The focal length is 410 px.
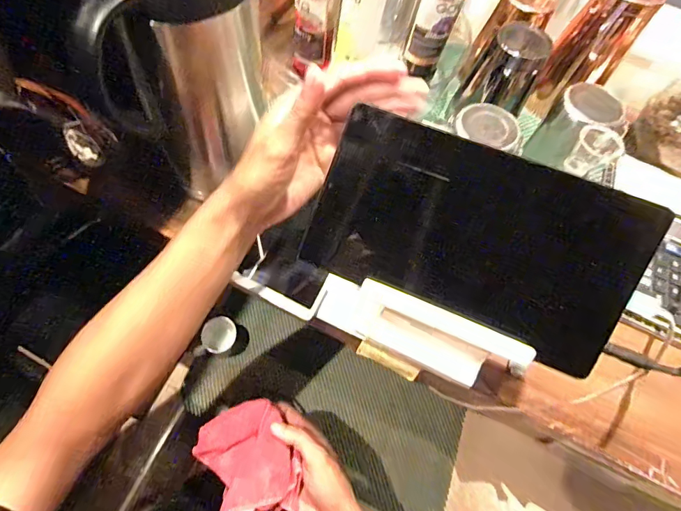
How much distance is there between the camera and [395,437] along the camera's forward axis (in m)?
0.687

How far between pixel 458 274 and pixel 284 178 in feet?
0.628

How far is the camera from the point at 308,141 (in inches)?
12.41

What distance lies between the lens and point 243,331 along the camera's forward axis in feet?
2.312

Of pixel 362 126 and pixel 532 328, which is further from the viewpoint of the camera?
pixel 532 328

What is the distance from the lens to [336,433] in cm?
68.4

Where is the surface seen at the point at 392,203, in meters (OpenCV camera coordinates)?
(0.051, -0.054, 0.424)

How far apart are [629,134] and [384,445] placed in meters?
0.569

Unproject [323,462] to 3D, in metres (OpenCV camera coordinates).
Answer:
(-0.020, 0.219, 0.458)

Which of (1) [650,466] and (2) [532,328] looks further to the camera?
(1) [650,466]

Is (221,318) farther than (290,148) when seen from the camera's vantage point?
Yes

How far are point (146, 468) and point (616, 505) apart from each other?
0.690 m

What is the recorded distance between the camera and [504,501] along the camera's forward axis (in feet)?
2.203

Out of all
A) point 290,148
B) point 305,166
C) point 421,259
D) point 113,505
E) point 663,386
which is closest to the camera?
point 290,148

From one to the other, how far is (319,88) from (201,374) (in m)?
0.565

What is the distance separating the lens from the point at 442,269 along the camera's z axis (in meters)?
0.397

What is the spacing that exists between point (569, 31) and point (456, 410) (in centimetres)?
56.6

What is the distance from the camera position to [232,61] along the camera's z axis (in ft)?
1.076

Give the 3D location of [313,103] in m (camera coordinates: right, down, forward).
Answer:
(-0.018, -0.097, 0.252)

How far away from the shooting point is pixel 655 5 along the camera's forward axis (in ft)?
1.499

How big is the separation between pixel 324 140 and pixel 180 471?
582mm

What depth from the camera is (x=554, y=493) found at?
69.9 centimetres

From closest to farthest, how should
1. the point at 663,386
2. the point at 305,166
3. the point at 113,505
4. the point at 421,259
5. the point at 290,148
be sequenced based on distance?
the point at 290,148 → the point at 305,166 → the point at 421,259 → the point at 663,386 → the point at 113,505
